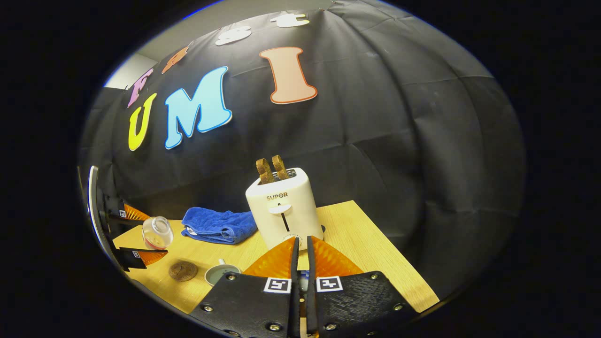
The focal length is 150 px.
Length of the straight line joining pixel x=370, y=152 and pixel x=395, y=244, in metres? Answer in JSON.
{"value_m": 0.373}
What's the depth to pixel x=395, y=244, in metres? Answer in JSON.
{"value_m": 0.388}
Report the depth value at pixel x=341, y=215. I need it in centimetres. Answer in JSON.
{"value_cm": 39.2}
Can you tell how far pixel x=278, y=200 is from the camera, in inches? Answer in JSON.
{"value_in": 9.3}
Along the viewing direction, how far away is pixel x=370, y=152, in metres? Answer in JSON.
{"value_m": 0.425}
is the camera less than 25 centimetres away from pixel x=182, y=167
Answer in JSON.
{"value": false}
